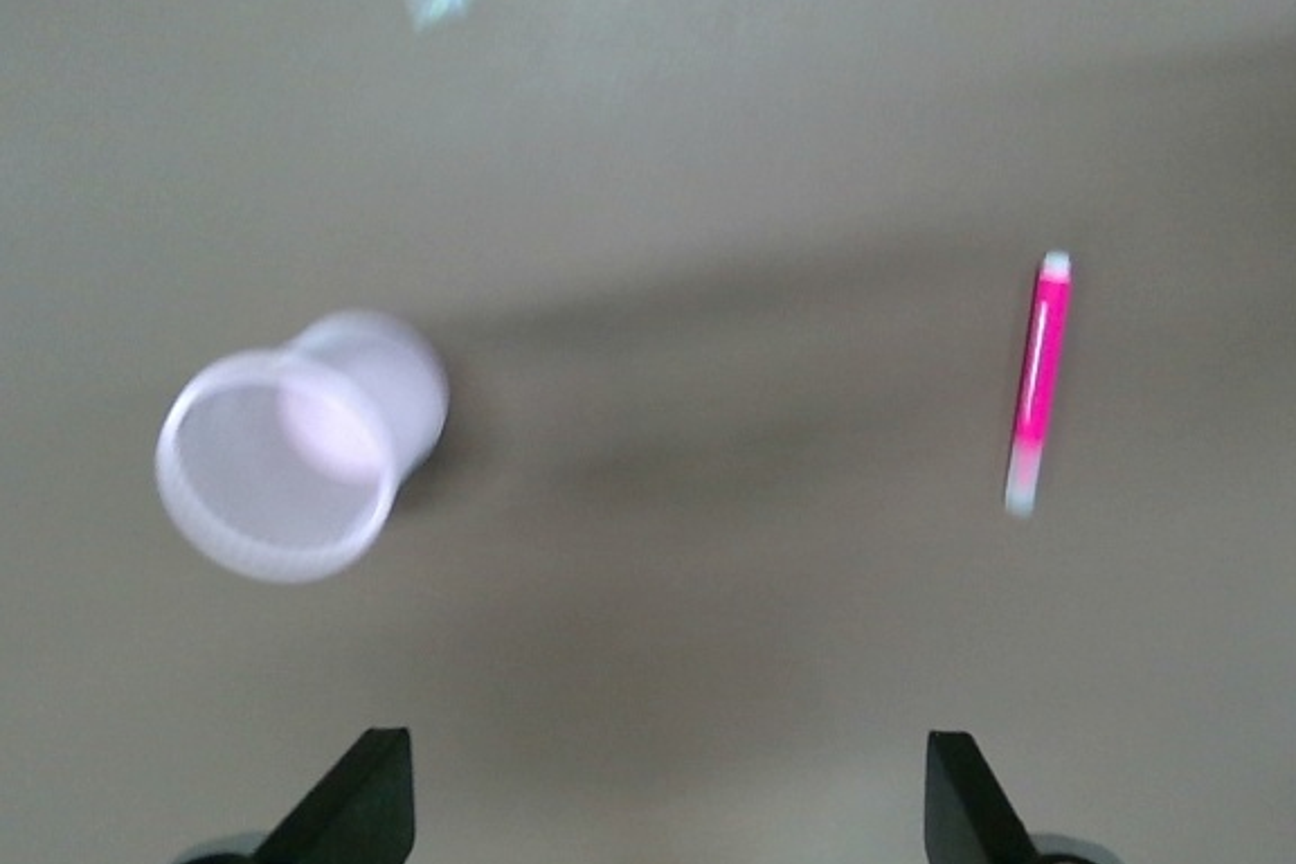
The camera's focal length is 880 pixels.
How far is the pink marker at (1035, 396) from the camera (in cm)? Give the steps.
Physical size ≈ 14.0 cm
Edge pixels: (1018, 513), (1058, 253)
Size in the image = √((1058 - 1018)² + (513 - 253)²) = 263 px
Depth = focal length × physical size / size in the image = 880 × 14.0 / 263 = 46.8 cm
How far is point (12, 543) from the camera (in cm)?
44.7
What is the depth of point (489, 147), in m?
0.397
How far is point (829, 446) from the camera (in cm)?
45.7
